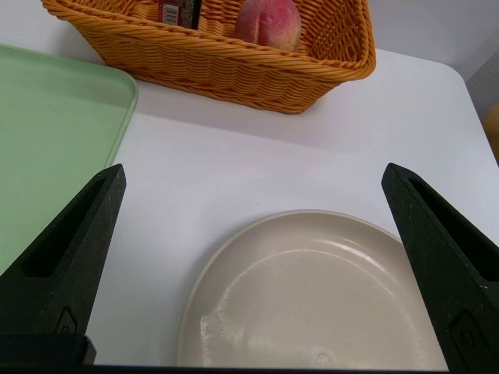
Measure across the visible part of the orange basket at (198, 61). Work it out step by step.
Physical span ≈ 26.5 cm
Edges: (101, 56), (375, 56)
Span in pixels = 375 − 101 = 274 px
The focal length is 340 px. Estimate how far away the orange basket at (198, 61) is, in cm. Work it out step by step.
Depth = focal length × physical span ÷ span in pixels = 340 × 26.5 ÷ 274 = 32.9 cm
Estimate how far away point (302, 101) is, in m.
0.35
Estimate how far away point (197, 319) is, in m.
0.23
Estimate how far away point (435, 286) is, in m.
0.09
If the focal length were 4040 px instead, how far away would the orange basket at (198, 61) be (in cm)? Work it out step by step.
Depth = focal length × physical span ÷ span in pixels = 4040 × 26.5 ÷ 274 = 390.7 cm
